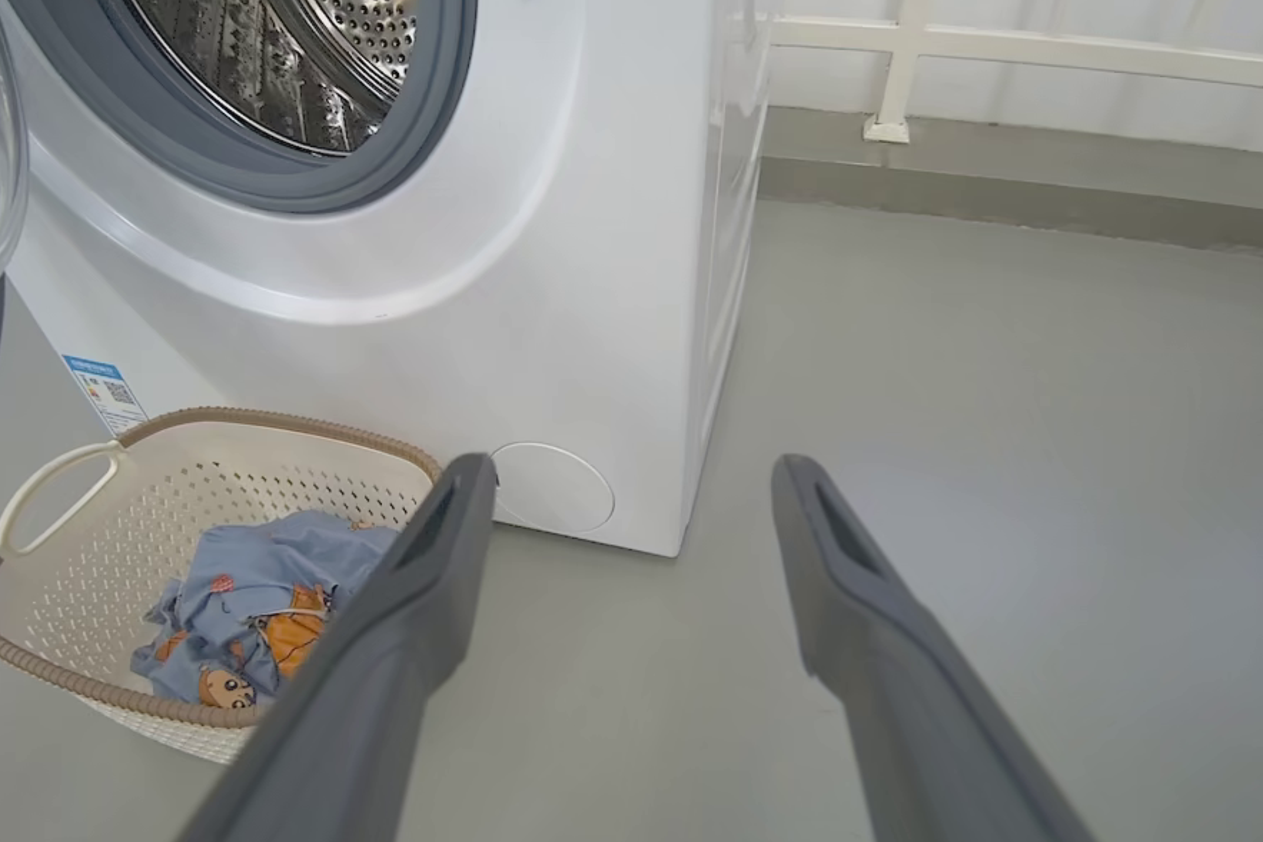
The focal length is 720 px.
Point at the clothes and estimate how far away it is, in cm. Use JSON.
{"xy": [259, 619], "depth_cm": 42.6}
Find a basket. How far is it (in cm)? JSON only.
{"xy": [123, 519], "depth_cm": 51.3}
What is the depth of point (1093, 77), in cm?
102.5
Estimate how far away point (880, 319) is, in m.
0.82
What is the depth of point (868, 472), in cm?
63.4
